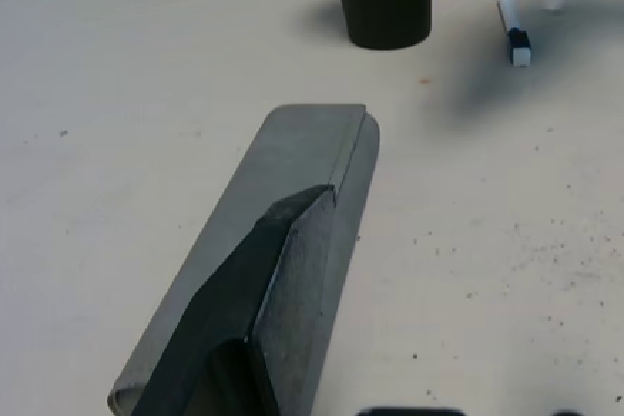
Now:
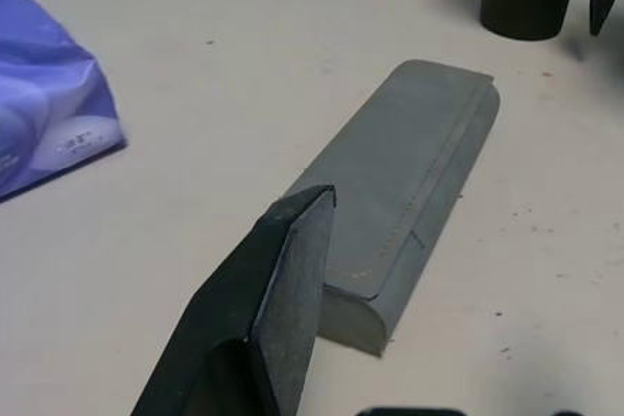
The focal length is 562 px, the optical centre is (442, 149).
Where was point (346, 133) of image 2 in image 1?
[222, 206]
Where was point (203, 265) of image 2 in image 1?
[94, 394]
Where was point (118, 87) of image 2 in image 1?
out of view
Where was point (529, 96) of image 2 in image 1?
[410, 109]
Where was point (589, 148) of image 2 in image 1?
[477, 151]
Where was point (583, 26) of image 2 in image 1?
[453, 20]
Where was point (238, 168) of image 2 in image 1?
[118, 270]
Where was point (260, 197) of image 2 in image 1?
[146, 296]
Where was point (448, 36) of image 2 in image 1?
[319, 63]
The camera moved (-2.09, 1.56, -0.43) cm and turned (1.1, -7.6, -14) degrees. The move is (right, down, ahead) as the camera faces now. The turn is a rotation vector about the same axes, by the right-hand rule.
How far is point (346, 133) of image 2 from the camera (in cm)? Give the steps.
Same point in image 1: (222, 206)
Lens distortion: small
Corrected for the turn = (222, 206) rotated by (-1.1, 7.6, 14) degrees = (295, 170)
Disparity in x = 295 - 346 = -51 px
Pixels from centre = 295 - 442 = -147 px
Depth = (focal length × move right - pixels from centre × move ahead) / disparity = (562 × (-2.09) - (-147) × (-0.43)) / (-51) = (-1174.58 - 63.21) / (-51) = -1237.79 / (-51) = 24.3 cm
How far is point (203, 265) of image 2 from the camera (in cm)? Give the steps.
Same point in image 1: (94, 394)
Lens distortion: too large to triangulate
Estimated depth ≈ 20.3 cm
